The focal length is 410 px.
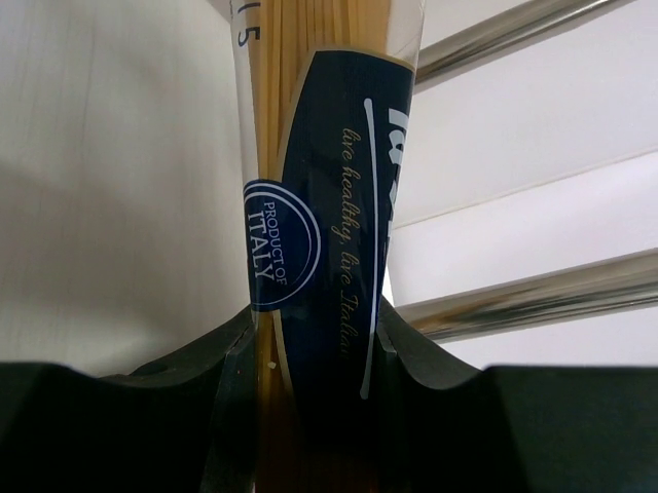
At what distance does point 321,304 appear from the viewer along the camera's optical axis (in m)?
0.093

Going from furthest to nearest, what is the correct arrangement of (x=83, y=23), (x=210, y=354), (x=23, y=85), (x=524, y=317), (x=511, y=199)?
1. (x=511, y=199)
2. (x=524, y=317)
3. (x=83, y=23)
4. (x=23, y=85)
5. (x=210, y=354)

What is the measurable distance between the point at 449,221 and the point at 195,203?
19.64 inches

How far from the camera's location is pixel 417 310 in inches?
8.58

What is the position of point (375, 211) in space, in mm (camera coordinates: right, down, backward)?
(9, -8, -97)

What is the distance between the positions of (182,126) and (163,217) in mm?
49

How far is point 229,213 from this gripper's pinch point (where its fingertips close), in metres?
0.067

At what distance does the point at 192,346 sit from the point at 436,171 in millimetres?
447

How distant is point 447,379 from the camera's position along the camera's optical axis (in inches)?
2.66

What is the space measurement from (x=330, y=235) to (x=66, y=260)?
0.251 ft

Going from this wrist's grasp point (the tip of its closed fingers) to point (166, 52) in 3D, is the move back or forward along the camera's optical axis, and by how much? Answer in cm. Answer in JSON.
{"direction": "forward", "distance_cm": 3.1}

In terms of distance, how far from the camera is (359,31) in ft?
0.305

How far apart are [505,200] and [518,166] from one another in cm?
8.9

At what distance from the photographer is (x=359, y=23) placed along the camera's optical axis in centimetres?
9.3

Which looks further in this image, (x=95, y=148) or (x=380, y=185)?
(x=95, y=148)

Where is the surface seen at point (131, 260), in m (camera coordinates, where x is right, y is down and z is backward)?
(-0.068, 0.006, -0.132)

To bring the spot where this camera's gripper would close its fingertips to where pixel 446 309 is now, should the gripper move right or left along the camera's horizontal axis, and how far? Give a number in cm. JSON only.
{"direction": "right", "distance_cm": 6.3}

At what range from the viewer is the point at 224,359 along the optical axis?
8.1 centimetres

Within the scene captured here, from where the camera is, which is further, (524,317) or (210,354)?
(524,317)

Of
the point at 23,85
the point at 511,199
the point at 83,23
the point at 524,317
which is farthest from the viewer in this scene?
the point at 511,199

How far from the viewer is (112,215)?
0.427 ft

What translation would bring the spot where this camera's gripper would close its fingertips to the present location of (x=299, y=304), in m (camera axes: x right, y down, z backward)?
(-0.003, -0.005, 0.056)

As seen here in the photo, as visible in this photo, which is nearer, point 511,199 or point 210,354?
point 210,354

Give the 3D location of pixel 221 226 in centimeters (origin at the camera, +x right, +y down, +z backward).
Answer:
(-5.2, -0.8, -17.8)

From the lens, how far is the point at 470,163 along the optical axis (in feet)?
1.589

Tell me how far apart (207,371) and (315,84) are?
6.5 cm

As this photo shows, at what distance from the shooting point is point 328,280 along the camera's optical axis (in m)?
0.093
